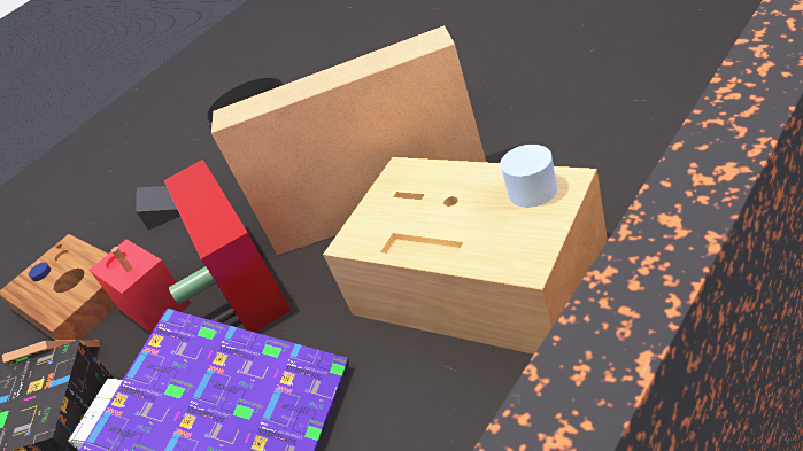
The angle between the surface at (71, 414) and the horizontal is 90 deg.
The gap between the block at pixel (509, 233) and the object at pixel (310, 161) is 0.011 m.
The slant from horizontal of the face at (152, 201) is 24 deg.
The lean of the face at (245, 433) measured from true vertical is 69 deg.
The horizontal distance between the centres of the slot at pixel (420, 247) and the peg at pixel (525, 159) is 0.092 m.
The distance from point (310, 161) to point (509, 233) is 0.202 m.
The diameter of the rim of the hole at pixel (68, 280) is 0.035 m.
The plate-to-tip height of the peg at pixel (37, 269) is 0.007 m.
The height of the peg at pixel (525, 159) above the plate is 0.029 m.
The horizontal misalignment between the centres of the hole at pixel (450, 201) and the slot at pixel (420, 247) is 0.051 m.
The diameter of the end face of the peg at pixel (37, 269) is 0.022 m.
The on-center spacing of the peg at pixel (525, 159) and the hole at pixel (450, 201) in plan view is 0.061 m.
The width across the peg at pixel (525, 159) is 0.036 m.
